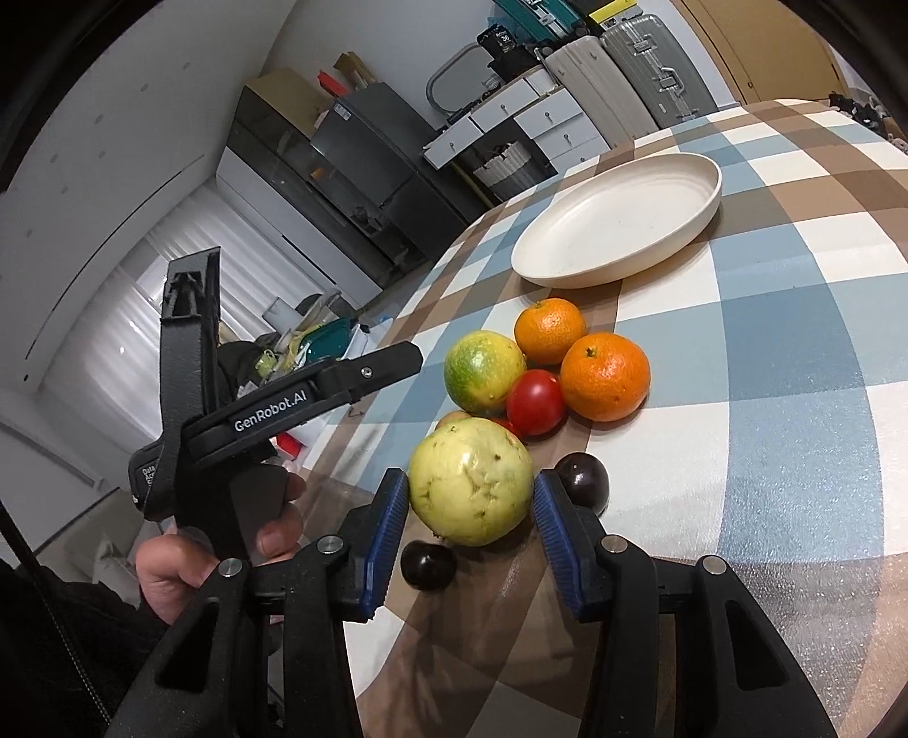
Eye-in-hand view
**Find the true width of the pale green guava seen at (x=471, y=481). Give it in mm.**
43mm

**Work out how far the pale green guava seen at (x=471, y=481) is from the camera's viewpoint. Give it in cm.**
10.4cm

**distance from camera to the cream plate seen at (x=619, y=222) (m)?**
0.255m

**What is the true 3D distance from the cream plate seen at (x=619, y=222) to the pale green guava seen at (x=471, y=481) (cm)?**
26.3cm

